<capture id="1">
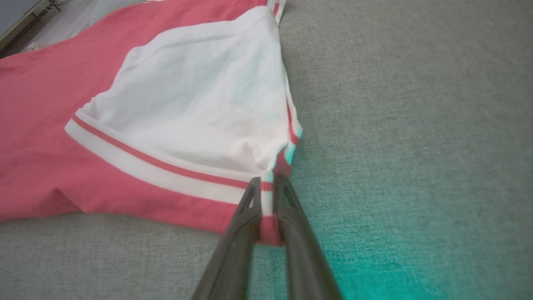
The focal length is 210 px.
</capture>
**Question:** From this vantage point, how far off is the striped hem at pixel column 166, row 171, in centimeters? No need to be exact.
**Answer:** About 11 centimetres

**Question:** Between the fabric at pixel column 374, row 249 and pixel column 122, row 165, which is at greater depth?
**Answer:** Pixel column 122, row 165

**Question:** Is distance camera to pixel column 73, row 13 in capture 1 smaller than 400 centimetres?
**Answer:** Yes

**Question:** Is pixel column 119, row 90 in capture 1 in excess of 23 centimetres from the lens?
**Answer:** No

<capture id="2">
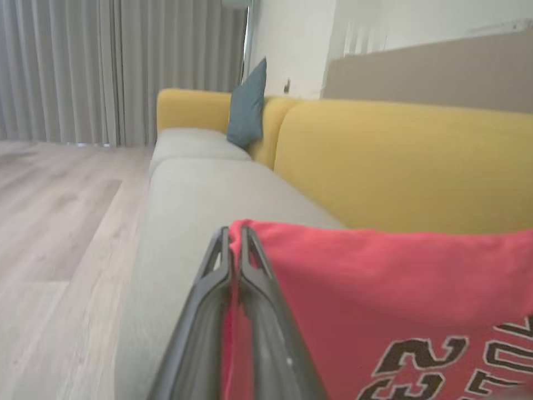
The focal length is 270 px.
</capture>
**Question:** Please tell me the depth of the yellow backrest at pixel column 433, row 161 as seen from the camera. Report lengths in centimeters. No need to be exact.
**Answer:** About 61 centimetres

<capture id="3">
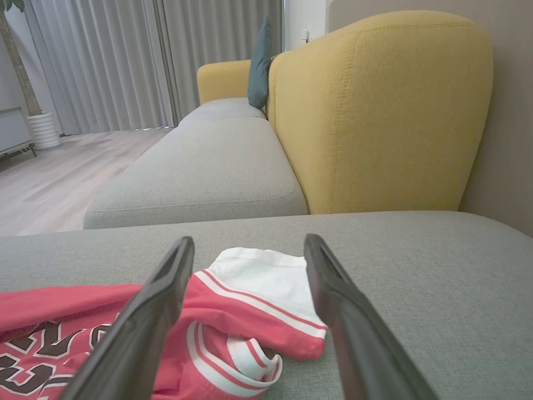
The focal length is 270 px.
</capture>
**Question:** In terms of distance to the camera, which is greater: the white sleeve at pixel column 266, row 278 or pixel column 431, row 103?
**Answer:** Pixel column 431, row 103

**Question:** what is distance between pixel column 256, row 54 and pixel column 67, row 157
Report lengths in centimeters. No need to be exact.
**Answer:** About 205 centimetres

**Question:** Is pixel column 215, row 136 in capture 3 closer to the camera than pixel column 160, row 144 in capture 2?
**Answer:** Yes

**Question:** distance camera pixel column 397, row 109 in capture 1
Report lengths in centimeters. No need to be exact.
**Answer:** About 11 centimetres

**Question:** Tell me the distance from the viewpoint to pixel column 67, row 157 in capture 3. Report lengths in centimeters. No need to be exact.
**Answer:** About 252 centimetres

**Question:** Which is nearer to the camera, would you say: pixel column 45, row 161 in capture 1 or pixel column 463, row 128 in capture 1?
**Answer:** Pixel column 463, row 128 in capture 1

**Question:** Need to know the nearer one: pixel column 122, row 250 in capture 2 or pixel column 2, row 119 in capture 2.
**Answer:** Pixel column 122, row 250 in capture 2

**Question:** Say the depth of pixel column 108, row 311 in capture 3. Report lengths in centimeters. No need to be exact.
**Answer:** About 26 centimetres

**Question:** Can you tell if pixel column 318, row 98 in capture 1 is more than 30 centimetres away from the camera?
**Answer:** No

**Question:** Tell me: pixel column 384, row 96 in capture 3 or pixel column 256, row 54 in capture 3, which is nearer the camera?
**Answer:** Pixel column 384, row 96 in capture 3

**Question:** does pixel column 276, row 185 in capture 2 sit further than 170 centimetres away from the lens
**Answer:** No

